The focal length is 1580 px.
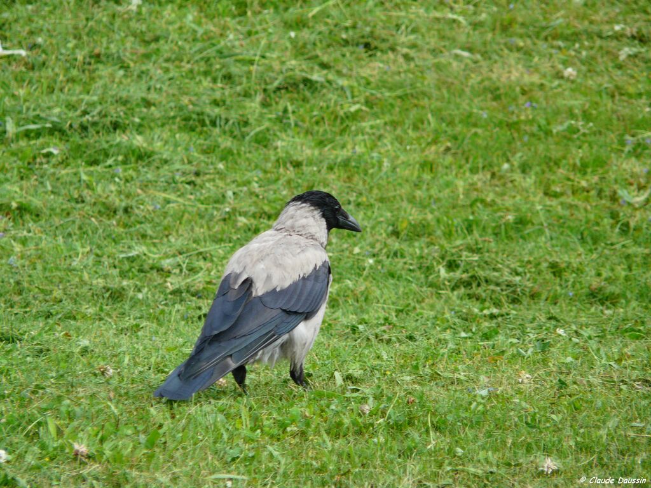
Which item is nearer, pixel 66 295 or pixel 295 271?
pixel 295 271

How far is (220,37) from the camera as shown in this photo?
20.4 metres

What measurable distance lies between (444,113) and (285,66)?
215cm

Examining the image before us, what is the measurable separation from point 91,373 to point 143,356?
94cm

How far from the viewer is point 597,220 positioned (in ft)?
52.7

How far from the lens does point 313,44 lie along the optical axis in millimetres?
20672

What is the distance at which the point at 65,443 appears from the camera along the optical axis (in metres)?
7.62

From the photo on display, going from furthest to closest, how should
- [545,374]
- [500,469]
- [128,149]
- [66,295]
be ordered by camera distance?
1. [128,149]
2. [66,295]
3. [545,374]
4. [500,469]

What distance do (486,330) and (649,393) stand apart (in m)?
3.13

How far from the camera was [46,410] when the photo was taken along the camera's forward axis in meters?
8.53

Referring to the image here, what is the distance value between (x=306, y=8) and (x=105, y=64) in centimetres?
356

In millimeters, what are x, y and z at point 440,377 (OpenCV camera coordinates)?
(756, 873, 10375)

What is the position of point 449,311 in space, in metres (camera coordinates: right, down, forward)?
(1.06, 0.57, 13.50)

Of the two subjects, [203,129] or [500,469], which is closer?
[500,469]

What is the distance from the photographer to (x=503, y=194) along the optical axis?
17.0 metres

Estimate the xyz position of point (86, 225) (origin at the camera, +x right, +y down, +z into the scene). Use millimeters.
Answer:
(-2315, -182, 15352)

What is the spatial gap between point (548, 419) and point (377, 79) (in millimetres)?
11566

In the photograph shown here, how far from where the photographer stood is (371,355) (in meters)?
11.4

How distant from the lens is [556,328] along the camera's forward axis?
12703mm

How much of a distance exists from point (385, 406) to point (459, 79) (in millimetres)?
11374

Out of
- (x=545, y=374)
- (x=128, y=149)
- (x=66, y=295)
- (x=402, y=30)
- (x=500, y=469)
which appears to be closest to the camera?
(x=500, y=469)

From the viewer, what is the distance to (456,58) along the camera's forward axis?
820 inches

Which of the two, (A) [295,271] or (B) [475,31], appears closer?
(A) [295,271]
